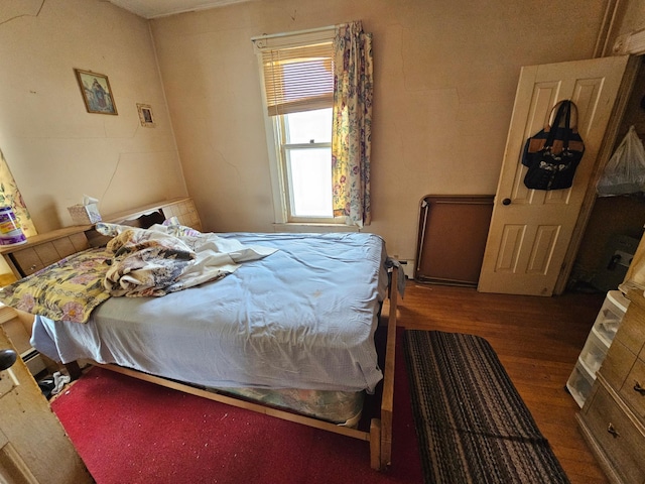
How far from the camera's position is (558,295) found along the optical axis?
2.41 m

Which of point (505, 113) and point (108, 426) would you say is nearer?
point (108, 426)

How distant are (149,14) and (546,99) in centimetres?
346

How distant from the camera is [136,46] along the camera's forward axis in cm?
243

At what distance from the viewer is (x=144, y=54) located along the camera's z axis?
2508mm

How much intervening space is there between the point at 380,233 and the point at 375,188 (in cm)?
47

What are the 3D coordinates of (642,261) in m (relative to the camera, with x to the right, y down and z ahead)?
(1.49, 0.09, 1.22)

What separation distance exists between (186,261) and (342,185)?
154 centimetres

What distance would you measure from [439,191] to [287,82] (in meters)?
1.74

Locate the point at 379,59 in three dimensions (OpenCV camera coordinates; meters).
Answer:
(0.48, -1.53, 2.21)

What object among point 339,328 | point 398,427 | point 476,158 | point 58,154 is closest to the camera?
point 339,328

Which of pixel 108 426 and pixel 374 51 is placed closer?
pixel 108 426

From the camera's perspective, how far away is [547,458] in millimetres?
1238

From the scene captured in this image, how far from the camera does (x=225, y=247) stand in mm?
1957

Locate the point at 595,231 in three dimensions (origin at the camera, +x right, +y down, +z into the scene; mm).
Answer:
(2385, -93, 2297)

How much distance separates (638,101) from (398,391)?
8.93 feet

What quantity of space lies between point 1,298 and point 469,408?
2.61m

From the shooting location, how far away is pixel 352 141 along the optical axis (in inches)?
92.7

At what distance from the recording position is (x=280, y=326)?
3.89ft

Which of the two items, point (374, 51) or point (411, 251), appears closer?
point (374, 51)

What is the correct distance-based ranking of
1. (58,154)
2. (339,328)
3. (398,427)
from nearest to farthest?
(339,328) < (398,427) < (58,154)

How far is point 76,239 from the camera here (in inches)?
72.2

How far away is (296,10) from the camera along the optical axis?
2.22 metres
